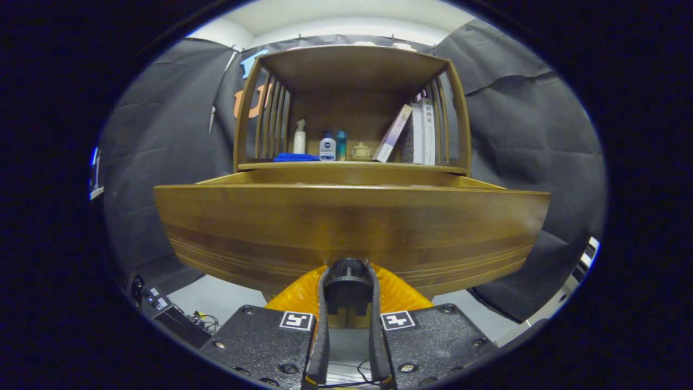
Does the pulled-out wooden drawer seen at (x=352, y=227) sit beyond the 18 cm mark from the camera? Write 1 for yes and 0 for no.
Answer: 0
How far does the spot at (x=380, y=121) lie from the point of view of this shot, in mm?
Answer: 637 mm from the camera.
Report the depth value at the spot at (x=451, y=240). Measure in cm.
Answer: Depth: 13.1 cm.
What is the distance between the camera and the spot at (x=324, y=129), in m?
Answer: That's 0.642 m.
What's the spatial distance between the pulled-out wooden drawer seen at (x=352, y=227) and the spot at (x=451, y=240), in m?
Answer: 0.090 m or so.
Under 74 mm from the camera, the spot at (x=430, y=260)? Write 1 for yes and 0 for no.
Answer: 0
